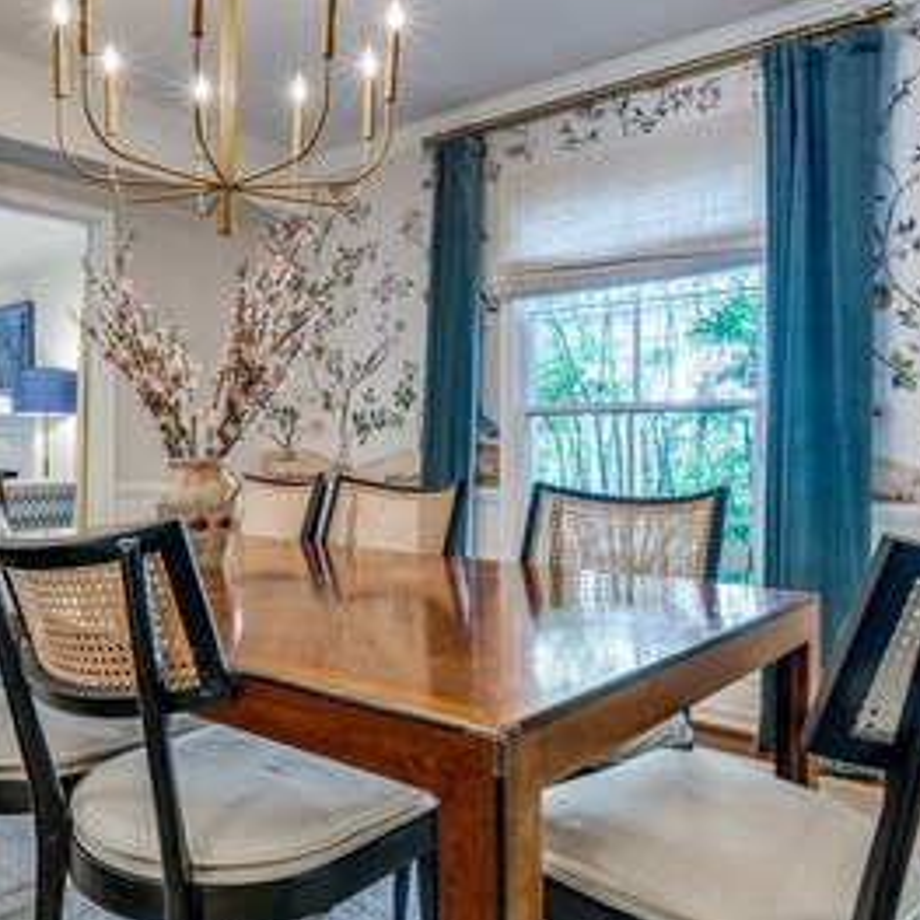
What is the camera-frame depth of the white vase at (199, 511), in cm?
200.8
